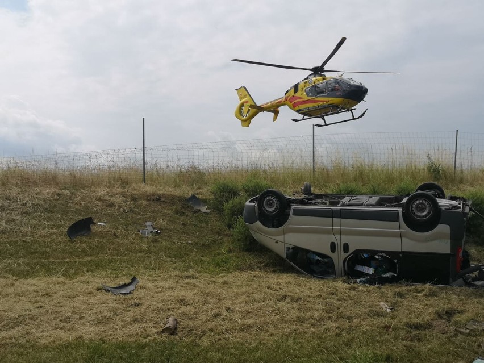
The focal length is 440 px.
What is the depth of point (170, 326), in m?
4.898
